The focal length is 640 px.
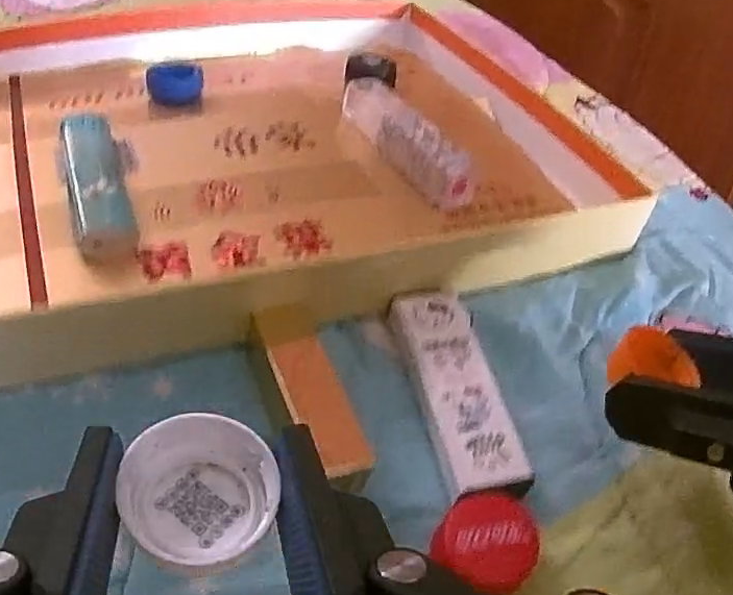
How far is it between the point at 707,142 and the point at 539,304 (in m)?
0.516

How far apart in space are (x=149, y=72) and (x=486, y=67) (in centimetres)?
19.3

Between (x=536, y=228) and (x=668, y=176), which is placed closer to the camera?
(x=536, y=228)

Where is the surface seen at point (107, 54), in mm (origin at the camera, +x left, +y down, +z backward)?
(144, -142, -328)

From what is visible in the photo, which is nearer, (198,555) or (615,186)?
(198,555)

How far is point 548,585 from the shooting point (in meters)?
0.168

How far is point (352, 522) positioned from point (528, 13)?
2.825 ft

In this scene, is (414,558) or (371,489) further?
(371,489)

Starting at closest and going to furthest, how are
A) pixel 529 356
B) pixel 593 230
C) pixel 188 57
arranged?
pixel 529 356
pixel 593 230
pixel 188 57

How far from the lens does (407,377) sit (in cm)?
21.3

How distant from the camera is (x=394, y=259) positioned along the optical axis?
0.211m

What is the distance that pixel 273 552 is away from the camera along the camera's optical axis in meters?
0.161

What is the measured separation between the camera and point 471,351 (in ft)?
0.700

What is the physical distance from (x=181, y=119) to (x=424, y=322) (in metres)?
0.161

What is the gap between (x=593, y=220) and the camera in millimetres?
256

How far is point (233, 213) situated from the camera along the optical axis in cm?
25.3

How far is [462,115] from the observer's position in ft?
1.154

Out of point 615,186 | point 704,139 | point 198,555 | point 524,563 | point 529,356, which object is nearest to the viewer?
point 198,555

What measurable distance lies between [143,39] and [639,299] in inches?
11.74

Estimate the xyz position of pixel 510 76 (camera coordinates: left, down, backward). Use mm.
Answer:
(-87, -122, -344)

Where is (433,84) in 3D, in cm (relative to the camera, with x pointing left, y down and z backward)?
(-4.5, -12.7, -37.4)

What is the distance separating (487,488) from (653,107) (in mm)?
644

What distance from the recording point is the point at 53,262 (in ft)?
0.701
